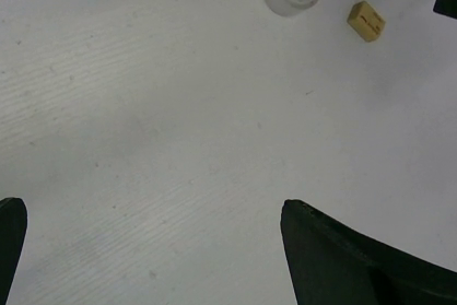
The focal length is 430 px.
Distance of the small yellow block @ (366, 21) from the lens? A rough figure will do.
39 cm
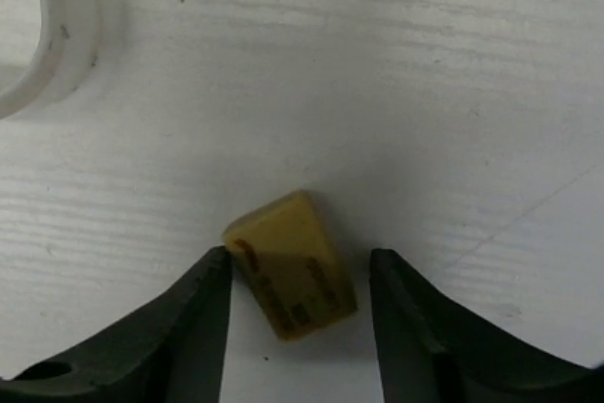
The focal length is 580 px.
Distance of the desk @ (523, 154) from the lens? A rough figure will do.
14 cm
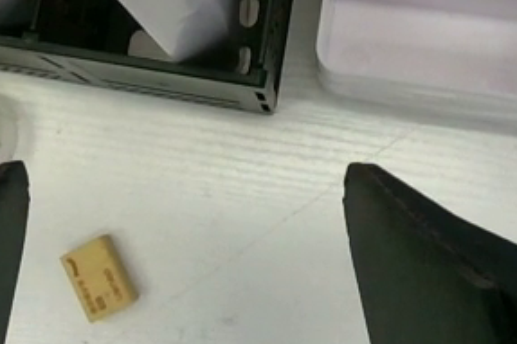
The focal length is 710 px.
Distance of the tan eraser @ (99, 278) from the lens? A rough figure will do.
31 cm
